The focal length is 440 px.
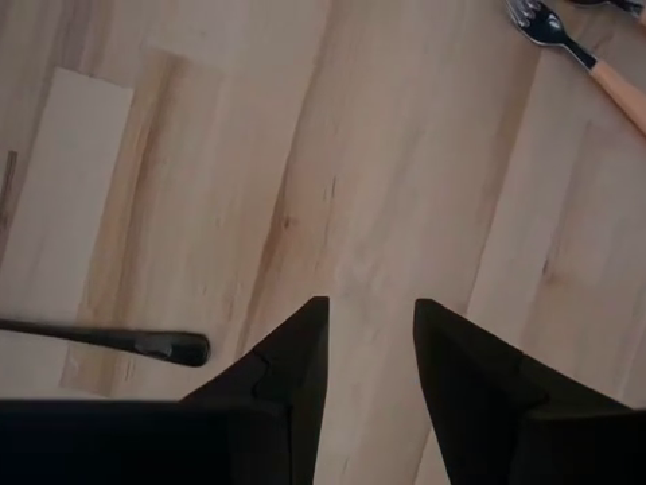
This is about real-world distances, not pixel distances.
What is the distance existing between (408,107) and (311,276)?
4.76 inches

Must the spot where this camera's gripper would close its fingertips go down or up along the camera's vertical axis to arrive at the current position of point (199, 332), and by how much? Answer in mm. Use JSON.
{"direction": "down", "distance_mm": 33}

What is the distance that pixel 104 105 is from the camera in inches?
9.67

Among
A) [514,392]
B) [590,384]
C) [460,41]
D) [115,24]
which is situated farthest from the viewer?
[590,384]

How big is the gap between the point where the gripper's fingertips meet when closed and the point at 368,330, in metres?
0.170

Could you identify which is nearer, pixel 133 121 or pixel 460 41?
pixel 133 121

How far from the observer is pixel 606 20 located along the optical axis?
11.16 inches

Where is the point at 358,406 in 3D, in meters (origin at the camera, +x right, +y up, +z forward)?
(0.023, -0.105, 0.277)

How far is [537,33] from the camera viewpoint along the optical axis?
0.274 m

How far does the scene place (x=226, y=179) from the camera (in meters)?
0.257

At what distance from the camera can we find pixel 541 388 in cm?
6.2

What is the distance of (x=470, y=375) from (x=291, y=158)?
0.683ft

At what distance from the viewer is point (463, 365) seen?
0.243 ft

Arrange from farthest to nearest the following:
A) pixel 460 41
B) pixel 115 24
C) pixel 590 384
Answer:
pixel 590 384 > pixel 460 41 > pixel 115 24

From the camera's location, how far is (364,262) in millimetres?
272

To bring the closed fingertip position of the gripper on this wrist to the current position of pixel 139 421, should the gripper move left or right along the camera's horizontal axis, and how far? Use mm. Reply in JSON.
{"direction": "left", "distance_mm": 29}

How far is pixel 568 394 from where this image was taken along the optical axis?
0.196ft

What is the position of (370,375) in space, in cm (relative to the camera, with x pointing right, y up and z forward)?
(3.1, -8.5, 27.7)

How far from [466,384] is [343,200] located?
20.1 cm

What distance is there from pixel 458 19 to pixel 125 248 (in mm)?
244

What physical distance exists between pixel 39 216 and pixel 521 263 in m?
0.293

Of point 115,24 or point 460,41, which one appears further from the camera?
point 460,41

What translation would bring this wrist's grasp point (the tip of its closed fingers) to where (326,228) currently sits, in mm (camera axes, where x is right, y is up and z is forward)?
(-12, 29, 158)

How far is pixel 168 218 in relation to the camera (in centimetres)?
25.4

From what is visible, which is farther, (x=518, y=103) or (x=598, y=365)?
(x=598, y=365)

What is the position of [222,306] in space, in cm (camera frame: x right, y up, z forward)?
(-5.9, -3.8, 26.1)

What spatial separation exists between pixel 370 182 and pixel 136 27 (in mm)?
158
